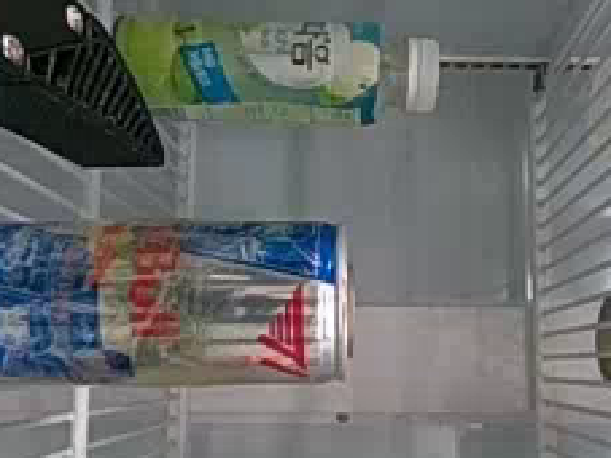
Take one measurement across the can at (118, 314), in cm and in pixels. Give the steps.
True size ~ 4.7 cm
Edge pixels: (118, 224), (118, 378)
Size in pixels = 378 - 224 = 154 px
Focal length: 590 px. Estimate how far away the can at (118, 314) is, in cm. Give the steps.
Depth = focal length * true size / size in pixels = 590 * 4.7 / 154 = 18.0 cm
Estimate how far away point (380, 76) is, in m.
0.32
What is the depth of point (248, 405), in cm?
45.6
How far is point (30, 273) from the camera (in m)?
0.17
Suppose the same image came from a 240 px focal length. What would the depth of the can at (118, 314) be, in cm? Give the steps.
Depth = focal length * true size / size in pixels = 240 * 4.7 / 154 = 7.3 cm
